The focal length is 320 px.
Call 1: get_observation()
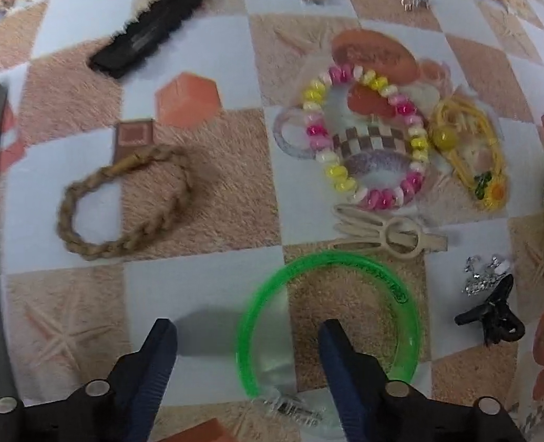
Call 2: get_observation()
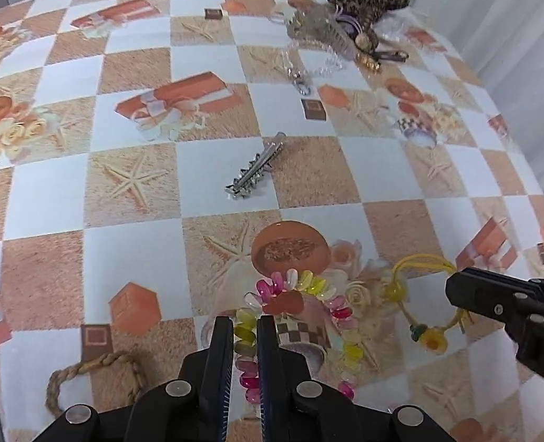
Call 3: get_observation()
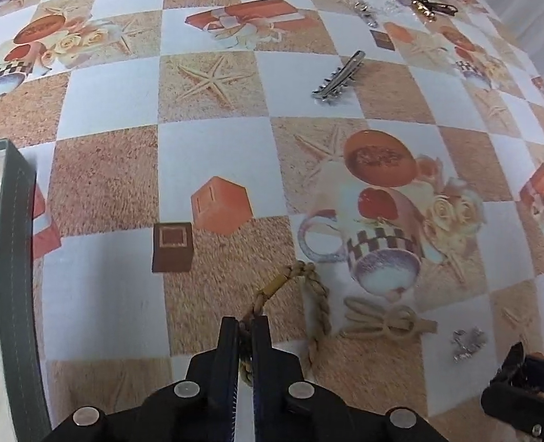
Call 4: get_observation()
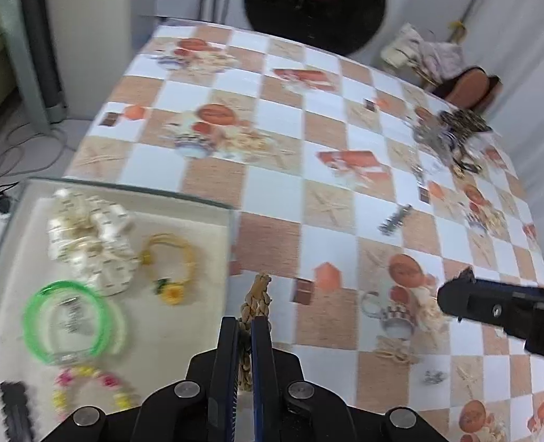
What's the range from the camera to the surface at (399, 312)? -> Its depth is about 0.32 meters.
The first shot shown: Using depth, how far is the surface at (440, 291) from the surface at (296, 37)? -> The distance is about 0.15 meters.
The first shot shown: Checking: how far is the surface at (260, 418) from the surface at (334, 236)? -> The distance is about 0.08 meters.
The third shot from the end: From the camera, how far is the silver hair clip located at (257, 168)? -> Somewhere near 0.23 meters.
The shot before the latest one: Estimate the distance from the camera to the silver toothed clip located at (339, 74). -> Its depth is about 0.21 meters.
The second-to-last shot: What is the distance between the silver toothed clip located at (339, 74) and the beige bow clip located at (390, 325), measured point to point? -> ~0.16 meters
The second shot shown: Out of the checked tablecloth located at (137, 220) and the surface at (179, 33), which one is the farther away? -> My answer is the surface at (179, 33).
